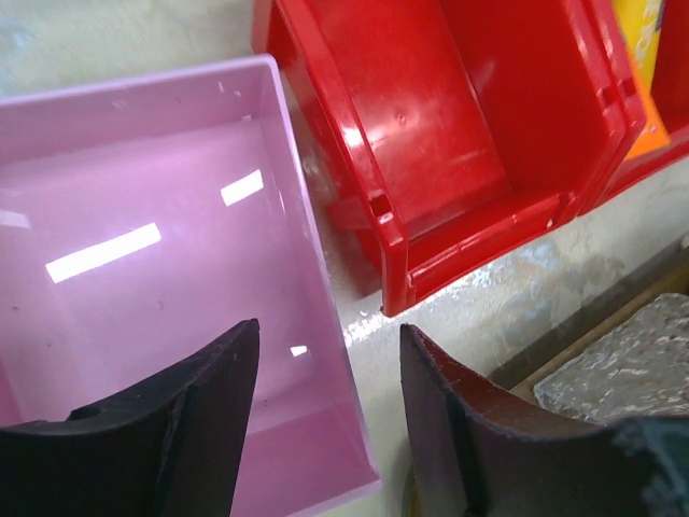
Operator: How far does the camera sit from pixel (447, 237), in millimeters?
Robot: About 217 millimeters.
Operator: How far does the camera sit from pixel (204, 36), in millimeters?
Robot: About 208 millimeters.
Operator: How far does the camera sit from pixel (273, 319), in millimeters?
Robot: About 221 millimeters.
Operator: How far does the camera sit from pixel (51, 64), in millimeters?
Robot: About 192 millimeters.
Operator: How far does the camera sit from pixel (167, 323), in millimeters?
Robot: About 208 millimeters.
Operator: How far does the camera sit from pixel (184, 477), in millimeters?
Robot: About 77 millimeters.
